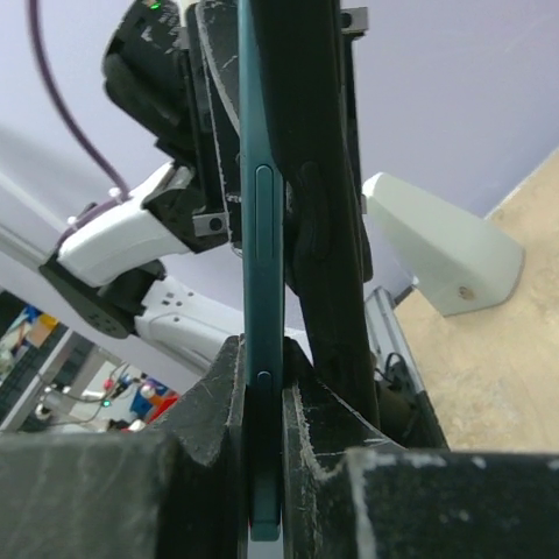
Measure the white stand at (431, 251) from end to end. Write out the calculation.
Real size ≈ 17.8 cm
Opposite edges: (374, 223), (513, 291)
Size in pixels = √((513 - 374)² + (291 - 223)²) = 155 px
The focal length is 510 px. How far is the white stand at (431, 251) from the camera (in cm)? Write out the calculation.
Depth = focal length × real size / size in pixels = 510 × 17.8 / 155 = 58.6 cm
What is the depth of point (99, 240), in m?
0.45
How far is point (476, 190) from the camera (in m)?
0.76
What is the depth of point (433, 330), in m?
0.66
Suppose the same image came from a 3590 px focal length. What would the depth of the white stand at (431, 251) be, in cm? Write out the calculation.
Depth = focal length × real size / size in pixels = 3590 × 17.8 / 155 = 412.3 cm
